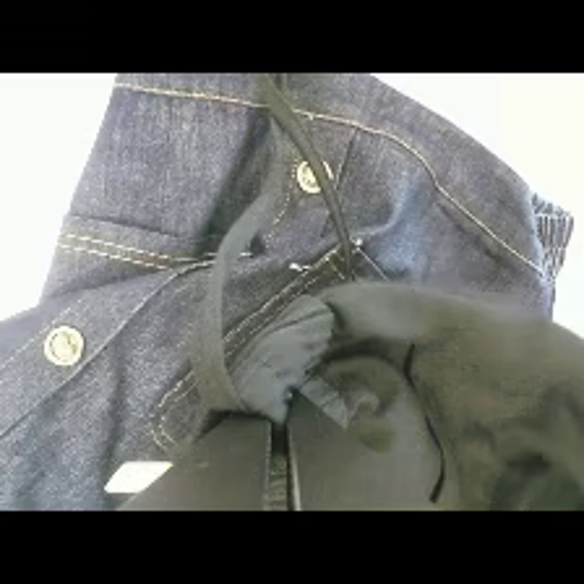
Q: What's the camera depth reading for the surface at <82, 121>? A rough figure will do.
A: Depth: 333 mm.
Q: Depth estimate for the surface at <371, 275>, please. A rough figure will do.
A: The camera is 326 mm from the surface at <371, 275>.
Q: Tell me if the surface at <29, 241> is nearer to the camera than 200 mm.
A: no
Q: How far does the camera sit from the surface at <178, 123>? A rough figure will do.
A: 332 mm or so.
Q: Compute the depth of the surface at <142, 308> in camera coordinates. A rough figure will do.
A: Estimated at 322 mm.
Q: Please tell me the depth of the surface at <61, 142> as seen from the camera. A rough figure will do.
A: Its depth is about 333 mm.
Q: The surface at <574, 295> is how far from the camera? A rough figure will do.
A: Approximately 360 mm.
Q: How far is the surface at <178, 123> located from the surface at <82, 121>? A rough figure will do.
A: Around 51 mm.
